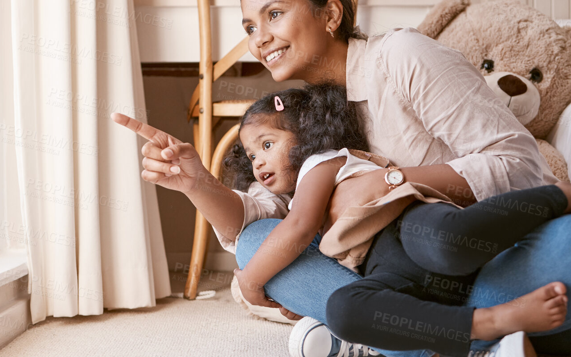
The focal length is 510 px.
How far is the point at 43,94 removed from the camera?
3.82 ft

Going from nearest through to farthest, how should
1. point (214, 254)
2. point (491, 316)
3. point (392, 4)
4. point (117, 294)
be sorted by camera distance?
point (491, 316) < point (117, 294) < point (392, 4) < point (214, 254)

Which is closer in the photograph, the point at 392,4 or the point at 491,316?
the point at 491,316

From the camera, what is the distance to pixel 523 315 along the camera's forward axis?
67 centimetres

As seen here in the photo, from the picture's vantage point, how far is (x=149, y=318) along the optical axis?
1.23 metres

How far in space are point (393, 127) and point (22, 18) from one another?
2.77 feet

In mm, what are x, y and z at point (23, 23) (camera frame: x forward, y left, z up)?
(1122, 587, 348)

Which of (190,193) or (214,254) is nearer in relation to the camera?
(190,193)

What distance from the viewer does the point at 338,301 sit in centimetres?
73

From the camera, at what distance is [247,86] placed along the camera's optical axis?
1.86 metres

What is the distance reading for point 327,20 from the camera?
105cm

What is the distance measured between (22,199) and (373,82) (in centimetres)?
82

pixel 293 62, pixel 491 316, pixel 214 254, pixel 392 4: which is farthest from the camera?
pixel 214 254

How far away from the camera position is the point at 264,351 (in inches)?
39.5

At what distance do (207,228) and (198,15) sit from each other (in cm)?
62

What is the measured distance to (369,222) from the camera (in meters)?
0.80

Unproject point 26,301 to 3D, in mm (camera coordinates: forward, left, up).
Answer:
(1121, 587, -278)

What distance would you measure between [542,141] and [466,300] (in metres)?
0.75

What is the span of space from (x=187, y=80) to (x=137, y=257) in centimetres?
82

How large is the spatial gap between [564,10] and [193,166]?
5.34 ft

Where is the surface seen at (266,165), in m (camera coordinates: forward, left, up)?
(1.05, 0.04, 0.03)

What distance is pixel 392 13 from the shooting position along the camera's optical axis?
155 centimetres

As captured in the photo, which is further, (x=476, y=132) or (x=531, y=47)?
(x=531, y=47)
